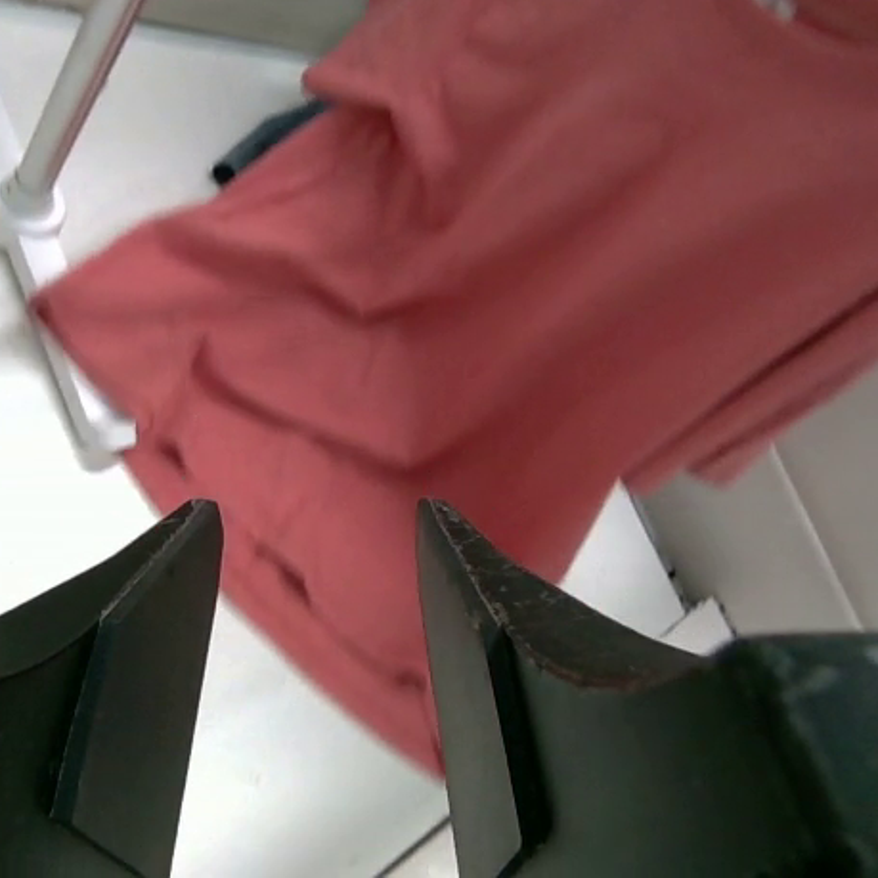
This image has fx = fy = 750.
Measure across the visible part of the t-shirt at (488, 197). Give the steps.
Physical size ≈ 46.2 cm
Endpoints: (346, 40), (736, 469)
Apparent size = √((736 − 346)² + (469 − 40)²) = 580 px
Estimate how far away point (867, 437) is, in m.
0.717
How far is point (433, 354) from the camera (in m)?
0.598
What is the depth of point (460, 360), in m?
0.582
